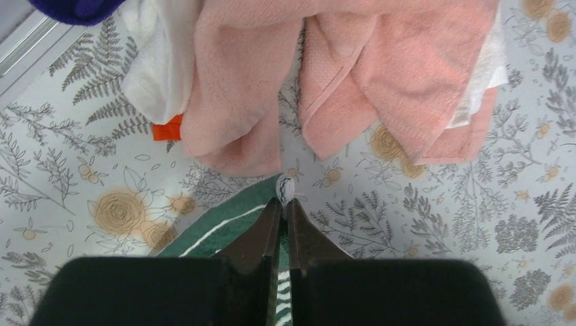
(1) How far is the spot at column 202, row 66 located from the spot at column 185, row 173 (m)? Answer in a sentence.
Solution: The spot at column 185, row 173 lies at a distance from the spot at column 202, row 66 of about 0.12 m.
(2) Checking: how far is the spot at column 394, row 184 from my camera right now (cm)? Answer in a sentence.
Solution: The camera is separated from the spot at column 394, row 184 by 31 cm.
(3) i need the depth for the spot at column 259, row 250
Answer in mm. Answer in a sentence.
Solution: From the viewpoint of this photo, the spot at column 259, row 250 is 81 mm away.
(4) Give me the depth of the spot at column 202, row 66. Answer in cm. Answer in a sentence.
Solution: In camera coordinates, the spot at column 202, row 66 has a depth of 17 cm.
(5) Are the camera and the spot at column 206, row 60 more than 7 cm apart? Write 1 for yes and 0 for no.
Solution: 1
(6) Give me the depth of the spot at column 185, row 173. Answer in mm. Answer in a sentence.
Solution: From the viewpoint of this photo, the spot at column 185, row 173 is 265 mm away.
